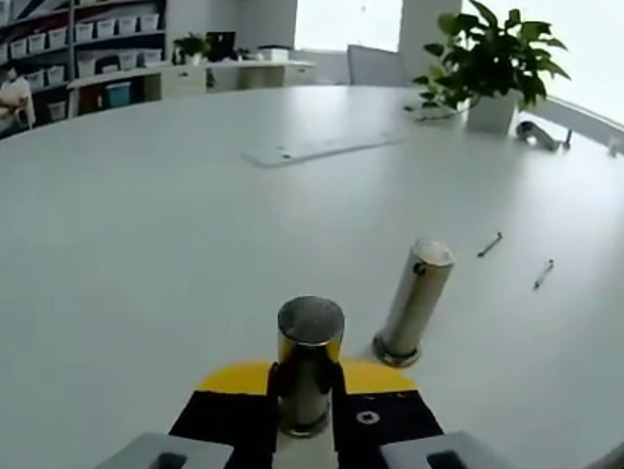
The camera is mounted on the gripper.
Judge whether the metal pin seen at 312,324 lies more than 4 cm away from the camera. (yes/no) Yes
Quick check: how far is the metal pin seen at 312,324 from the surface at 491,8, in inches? 111.5 in
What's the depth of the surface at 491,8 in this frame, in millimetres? 1764 mm
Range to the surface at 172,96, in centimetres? 231.0 cm
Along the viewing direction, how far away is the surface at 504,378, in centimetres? 14.0 cm
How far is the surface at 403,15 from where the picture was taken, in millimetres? 2352 mm
